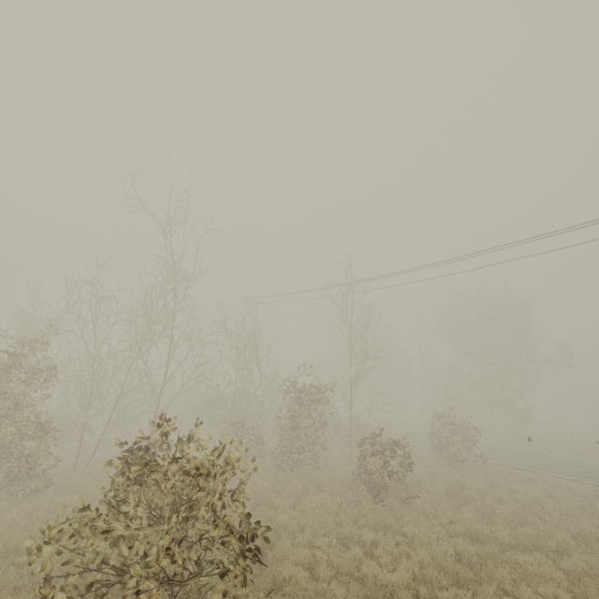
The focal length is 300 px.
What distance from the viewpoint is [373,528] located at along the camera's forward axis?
9594 mm

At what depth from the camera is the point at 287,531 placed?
352 inches

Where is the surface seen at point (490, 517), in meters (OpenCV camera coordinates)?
(6.93, 7.88, 10.85)

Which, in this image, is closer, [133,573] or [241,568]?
[133,573]

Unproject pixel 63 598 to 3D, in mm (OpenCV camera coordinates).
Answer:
(-2916, 3690, 3695)

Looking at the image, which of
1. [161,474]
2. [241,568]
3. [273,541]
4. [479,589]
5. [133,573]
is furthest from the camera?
[273,541]

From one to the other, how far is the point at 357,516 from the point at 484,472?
1048cm

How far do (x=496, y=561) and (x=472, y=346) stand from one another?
1045 inches

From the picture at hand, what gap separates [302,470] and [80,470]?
387 inches

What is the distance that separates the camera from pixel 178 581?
14.3 feet

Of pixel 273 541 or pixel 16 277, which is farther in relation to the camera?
pixel 16 277

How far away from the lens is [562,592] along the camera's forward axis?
6855 millimetres

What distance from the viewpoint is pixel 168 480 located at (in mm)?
4242

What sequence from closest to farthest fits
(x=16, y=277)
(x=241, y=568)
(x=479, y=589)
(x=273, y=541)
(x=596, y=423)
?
(x=241, y=568)
(x=479, y=589)
(x=273, y=541)
(x=16, y=277)
(x=596, y=423)

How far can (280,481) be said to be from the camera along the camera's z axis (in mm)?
13008

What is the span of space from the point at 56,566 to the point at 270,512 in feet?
17.4

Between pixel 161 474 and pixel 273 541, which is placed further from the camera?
pixel 273 541

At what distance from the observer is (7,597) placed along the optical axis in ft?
18.3

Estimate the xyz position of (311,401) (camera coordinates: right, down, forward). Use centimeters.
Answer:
(54, 470, 1386)

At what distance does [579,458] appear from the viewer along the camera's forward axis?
22.3m

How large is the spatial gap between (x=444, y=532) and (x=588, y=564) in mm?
3406
